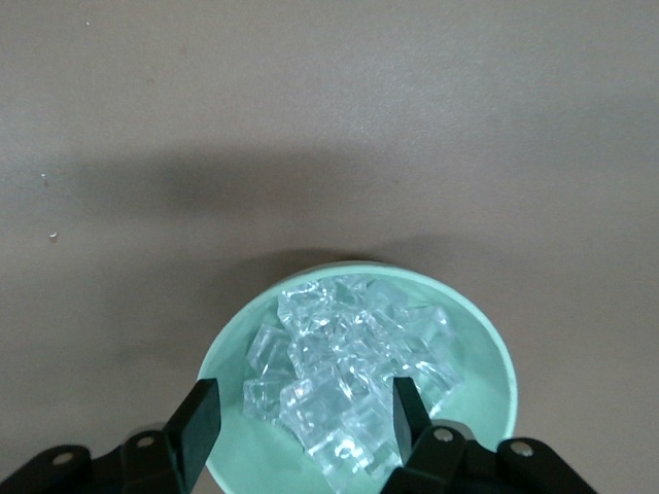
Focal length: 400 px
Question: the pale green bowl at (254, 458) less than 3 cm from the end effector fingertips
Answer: no

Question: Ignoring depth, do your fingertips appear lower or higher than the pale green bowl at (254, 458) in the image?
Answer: higher

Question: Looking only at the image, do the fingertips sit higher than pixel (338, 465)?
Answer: yes

